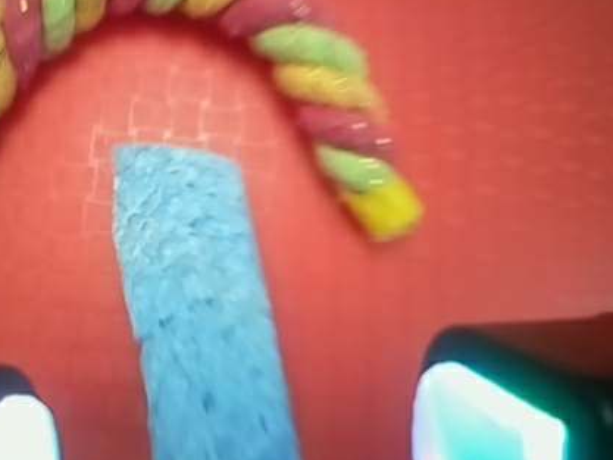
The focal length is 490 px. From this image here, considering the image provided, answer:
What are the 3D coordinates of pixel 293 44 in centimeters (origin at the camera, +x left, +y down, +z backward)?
(0.2, -4.0, -10.2)

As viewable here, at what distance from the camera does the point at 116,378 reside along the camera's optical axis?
102 mm

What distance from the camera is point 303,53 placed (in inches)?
4.02

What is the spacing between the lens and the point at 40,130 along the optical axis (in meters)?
0.10

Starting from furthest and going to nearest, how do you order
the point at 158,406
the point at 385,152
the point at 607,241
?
the point at 607,241
the point at 385,152
the point at 158,406

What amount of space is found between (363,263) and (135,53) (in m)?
0.07

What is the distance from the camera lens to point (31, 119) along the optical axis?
10.3 centimetres

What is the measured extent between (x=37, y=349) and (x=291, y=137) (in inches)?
2.96

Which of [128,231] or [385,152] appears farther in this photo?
[385,152]

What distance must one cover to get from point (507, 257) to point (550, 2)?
7.6 cm

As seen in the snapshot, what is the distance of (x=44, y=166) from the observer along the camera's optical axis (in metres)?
0.10

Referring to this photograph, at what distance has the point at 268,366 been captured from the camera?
0.09m

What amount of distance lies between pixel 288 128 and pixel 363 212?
27mm

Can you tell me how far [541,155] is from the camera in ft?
0.43

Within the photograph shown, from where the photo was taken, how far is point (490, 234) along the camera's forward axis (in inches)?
4.96

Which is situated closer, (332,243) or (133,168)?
(133,168)

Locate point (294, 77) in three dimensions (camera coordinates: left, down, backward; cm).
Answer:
(0.2, -3.3, -10.5)

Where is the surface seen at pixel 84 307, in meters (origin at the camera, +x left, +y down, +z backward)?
(0.048, 0.017, -0.102)

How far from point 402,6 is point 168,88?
0.218 feet

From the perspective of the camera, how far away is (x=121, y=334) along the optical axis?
0.338ft

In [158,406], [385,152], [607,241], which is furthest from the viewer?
[607,241]

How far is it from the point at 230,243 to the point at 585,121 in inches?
4.20

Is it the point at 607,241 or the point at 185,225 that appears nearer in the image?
the point at 185,225
